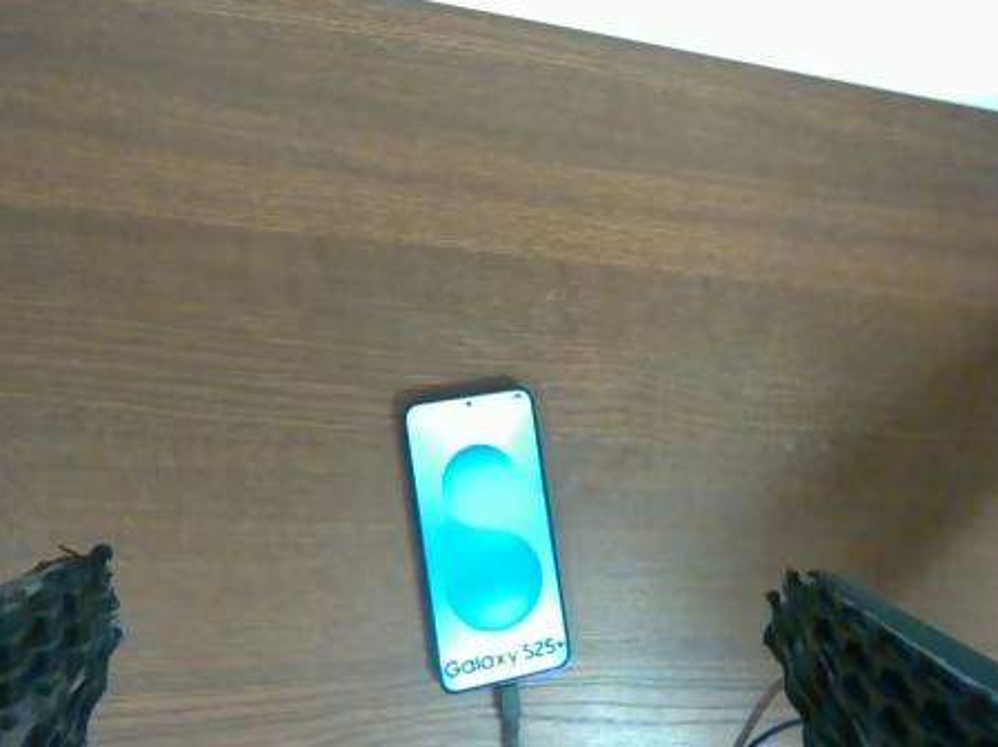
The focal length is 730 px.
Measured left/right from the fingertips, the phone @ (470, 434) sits 0.6 cm right.
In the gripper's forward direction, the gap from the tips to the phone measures 26.5 cm.
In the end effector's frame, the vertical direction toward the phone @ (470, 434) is down.
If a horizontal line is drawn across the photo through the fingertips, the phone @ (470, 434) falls above it.
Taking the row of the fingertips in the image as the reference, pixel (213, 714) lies below it.
